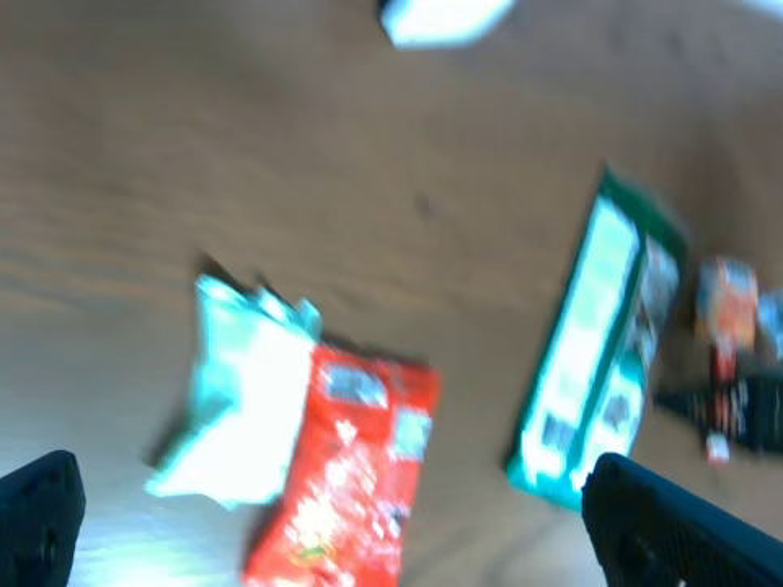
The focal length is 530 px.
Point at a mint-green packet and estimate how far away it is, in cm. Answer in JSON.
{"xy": [579, 418], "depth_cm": 46.1}
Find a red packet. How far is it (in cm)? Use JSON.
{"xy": [333, 538], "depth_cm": 34.2}
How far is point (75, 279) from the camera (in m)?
0.304
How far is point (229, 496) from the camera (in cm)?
32.9
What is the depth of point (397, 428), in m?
0.355
